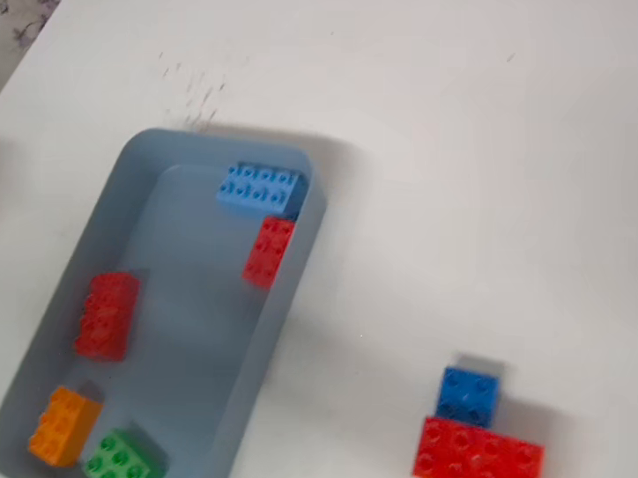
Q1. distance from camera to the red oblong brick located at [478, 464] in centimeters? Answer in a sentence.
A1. The depth at the red oblong brick located at [478, 464] is 30.4 cm.

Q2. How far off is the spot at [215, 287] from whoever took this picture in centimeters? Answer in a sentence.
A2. In this image, the depth of the spot at [215, 287] is roughly 45.6 cm.

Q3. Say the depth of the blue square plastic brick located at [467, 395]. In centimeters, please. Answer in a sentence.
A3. Seen from the camera, the blue square plastic brick located at [467, 395] lies at a depth of 33.2 cm.

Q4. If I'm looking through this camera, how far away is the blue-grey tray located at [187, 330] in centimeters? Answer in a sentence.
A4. From the look of it, the blue-grey tray located at [187, 330] is 44.9 cm from the camera.

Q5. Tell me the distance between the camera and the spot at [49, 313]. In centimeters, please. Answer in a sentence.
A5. In this image, the depth of the spot at [49, 313] is roughly 46.0 cm.

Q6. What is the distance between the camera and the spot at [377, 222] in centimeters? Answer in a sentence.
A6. The spot at [377, 222] appears at a camera distance of 42.8 cm.

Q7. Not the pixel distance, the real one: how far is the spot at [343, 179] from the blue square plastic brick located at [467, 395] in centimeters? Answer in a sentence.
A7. The distance from the spot at [343, 179] to the blue square plastic brick located at [467, 395] is 18.7 cm.

